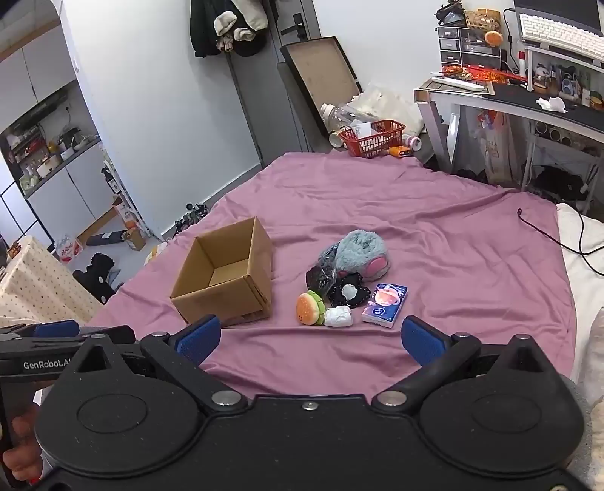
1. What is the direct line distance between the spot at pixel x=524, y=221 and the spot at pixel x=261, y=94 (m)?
approx. 1.58m
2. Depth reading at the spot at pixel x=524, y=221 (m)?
approx. 0.46m
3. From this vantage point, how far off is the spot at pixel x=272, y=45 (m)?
approx. 1.22m
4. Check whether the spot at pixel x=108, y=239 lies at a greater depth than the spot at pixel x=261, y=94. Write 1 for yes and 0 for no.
1
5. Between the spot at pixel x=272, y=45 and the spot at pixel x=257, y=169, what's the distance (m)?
approx. 0.94m
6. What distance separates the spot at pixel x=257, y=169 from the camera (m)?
approx. 1.97m
